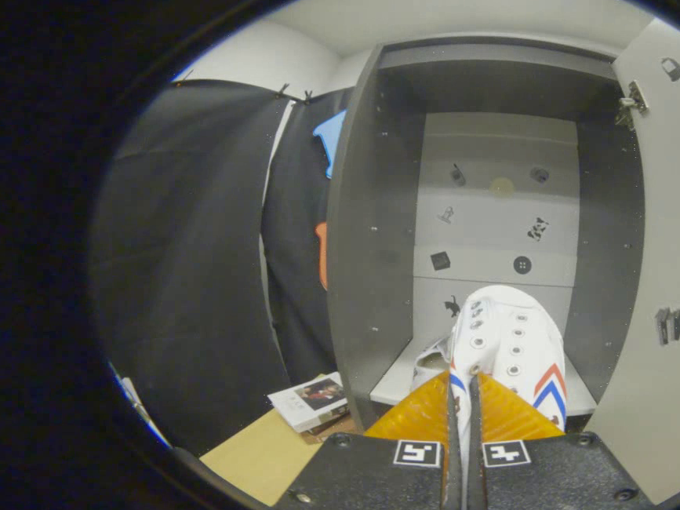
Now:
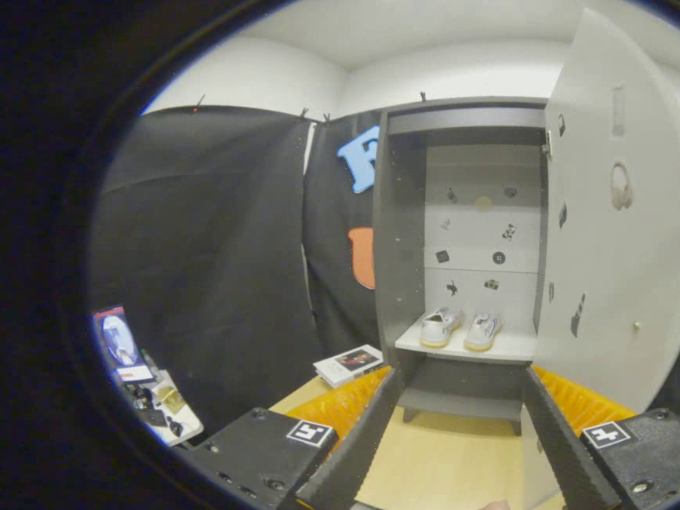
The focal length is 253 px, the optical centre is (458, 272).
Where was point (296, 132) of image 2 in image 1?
[271, 110]
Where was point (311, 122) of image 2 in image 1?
[290, 99]
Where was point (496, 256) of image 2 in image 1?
[519, 263]
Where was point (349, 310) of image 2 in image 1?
[314, 325]
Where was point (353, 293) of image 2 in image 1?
[318, 304]
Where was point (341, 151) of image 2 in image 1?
[317, 130]
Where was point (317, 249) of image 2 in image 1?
[279, 248]
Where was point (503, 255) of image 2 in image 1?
[528, 261]
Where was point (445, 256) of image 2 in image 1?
[444, 261]
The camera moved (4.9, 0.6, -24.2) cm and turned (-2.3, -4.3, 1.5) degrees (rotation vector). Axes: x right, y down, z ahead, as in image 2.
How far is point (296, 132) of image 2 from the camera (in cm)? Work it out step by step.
Match in image 1: (271, 110)
Lens distortion: too large to triangulate
Depth by eye ≈ 85.0 cm
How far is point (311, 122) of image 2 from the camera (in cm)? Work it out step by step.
Match in image 1: (290, 99)
Lens distortion: too large to triangulate
Depth by eye ≈ 90.3 cm
